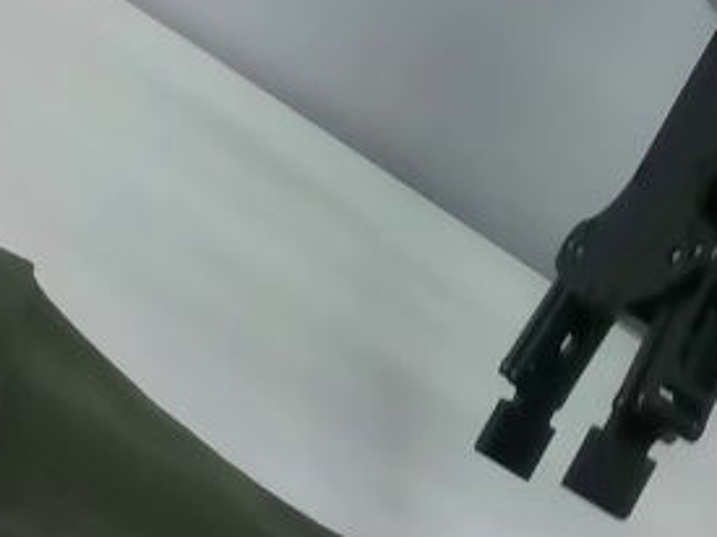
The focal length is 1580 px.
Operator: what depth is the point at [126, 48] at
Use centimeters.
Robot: 73.4 centimeters
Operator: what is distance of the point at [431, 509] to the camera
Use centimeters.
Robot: 53.3 centimeters
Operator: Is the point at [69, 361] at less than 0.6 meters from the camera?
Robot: yes
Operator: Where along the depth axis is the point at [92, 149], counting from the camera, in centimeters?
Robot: 61.9 centimeters
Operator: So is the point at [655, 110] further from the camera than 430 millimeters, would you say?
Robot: yes
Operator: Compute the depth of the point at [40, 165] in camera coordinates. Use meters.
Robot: 0.583 meters
